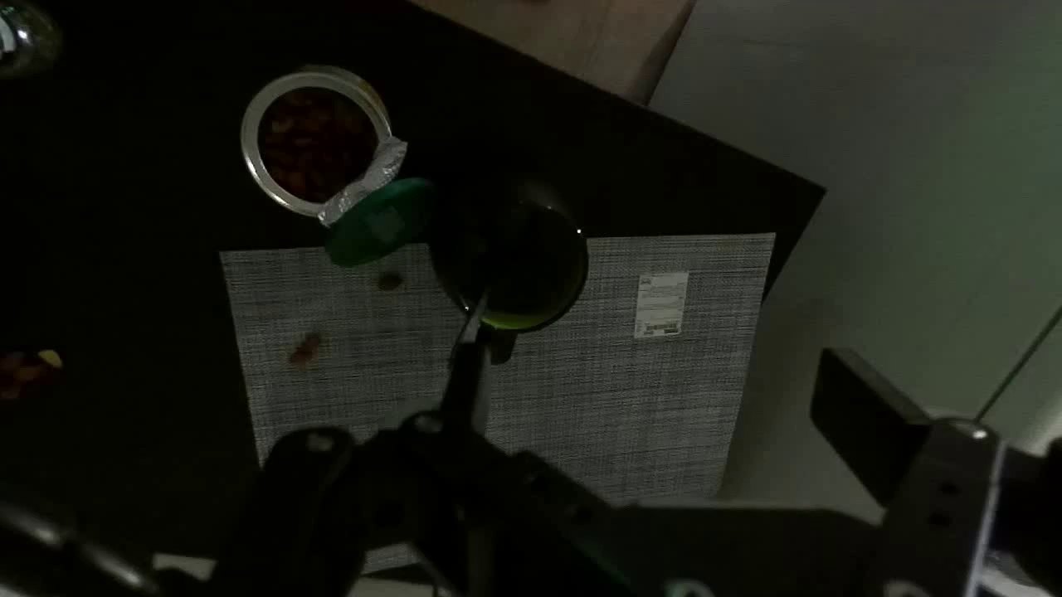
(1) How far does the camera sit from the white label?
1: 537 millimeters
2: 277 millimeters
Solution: 1
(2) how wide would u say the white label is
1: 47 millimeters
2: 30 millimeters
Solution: 1
